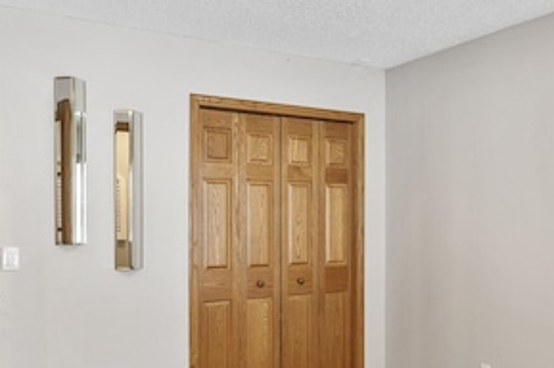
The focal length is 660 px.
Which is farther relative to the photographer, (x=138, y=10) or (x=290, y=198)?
(x=290, y=198)

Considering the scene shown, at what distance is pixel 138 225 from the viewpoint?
13.6 ft

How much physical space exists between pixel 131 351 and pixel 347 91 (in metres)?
2.33

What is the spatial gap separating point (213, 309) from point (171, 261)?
45 centimetres

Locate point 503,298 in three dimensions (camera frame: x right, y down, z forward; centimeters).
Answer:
(137, 69, 381)

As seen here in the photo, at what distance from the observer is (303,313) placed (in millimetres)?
4772

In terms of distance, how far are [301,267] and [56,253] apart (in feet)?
5.32

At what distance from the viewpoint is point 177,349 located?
426 cm

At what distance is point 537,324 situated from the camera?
3.54m

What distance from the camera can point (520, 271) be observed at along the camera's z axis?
3.69 metres

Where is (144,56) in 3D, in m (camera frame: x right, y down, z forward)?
(-0.77, -0.76, 4.27)

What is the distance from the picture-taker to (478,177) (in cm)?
406

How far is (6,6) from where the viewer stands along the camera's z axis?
12.9 ft

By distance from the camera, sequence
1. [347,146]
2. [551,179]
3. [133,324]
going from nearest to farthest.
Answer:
[551,179]
[133,324]
[347,146]

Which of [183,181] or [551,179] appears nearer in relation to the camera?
[551,179]

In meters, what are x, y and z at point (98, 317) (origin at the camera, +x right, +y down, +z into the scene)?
(-1.01, 0.78, 4.05)

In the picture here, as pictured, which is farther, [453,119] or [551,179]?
[453,119]

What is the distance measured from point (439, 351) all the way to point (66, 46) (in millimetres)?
2976

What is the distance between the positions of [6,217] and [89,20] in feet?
3.97

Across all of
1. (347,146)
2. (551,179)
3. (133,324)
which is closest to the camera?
(551,179)

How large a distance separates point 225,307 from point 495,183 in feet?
6.43

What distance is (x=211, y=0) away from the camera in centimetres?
365

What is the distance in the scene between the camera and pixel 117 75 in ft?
13.8
